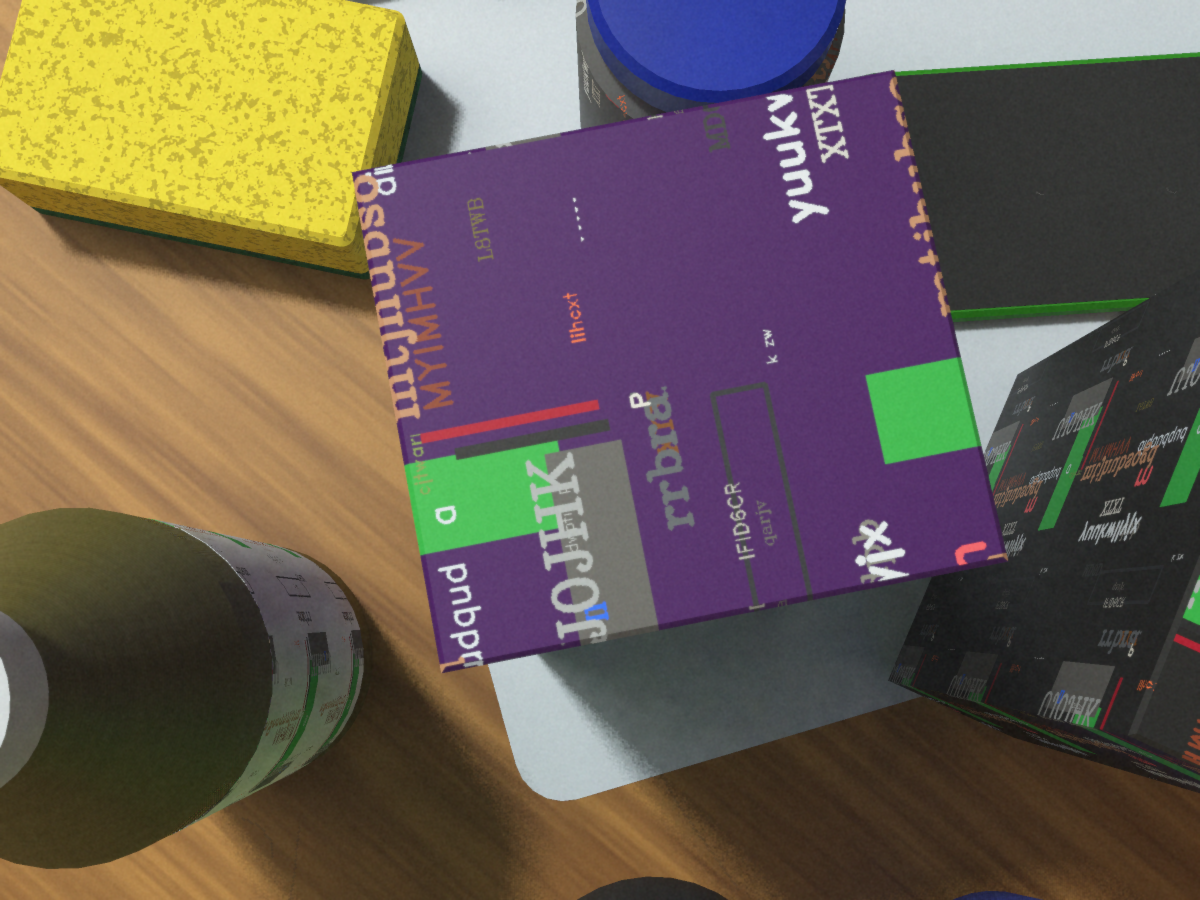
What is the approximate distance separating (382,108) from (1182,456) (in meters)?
0.220

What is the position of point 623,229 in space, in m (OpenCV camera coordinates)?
(0.003, -0.030, 0.182)

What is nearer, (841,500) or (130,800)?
(841,500)

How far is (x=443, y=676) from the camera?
0.374 m

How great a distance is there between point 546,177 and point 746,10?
13.4 cm

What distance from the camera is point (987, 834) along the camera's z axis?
0.368 m

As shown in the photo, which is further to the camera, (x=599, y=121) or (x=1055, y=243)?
(x=1055, y=243)

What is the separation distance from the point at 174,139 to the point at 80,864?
0.195m

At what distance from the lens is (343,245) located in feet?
1.153

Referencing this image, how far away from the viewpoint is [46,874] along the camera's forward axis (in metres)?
0.367

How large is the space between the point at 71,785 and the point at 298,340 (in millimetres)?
192

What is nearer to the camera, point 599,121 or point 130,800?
point 130,800

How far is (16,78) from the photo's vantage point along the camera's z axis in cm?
35.5

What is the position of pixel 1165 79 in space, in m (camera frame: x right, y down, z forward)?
(0.162, -0.106, 0.386)

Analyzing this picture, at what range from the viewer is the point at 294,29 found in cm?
35.7

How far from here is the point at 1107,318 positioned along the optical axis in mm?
386

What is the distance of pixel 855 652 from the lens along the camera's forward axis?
1.228ft

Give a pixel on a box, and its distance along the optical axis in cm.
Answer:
[673,371], 18.0 cm
